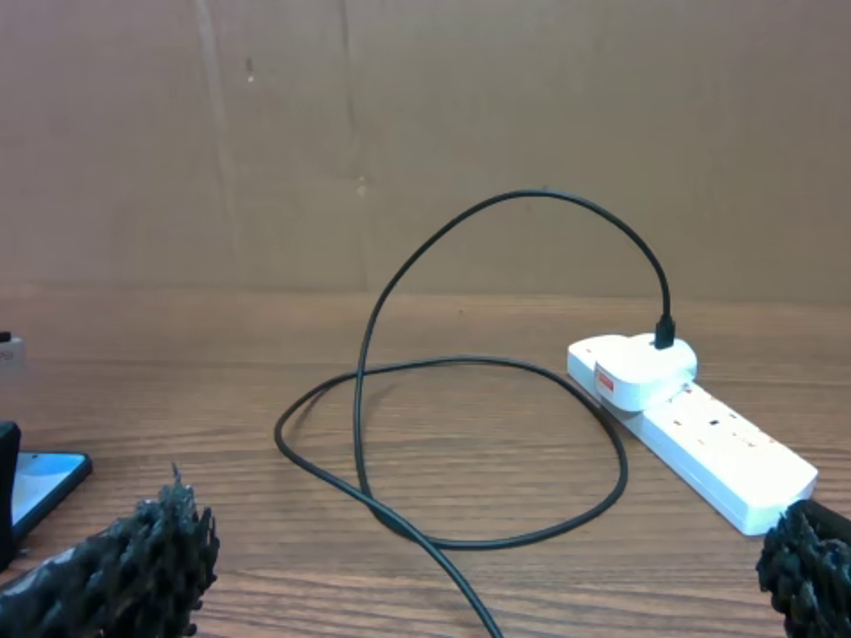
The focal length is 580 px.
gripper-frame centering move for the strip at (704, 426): 0.129 metres to the right, then 0.149 metres down
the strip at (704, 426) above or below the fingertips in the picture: above
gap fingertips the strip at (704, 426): 0.311 metres
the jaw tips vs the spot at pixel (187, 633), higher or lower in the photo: higher
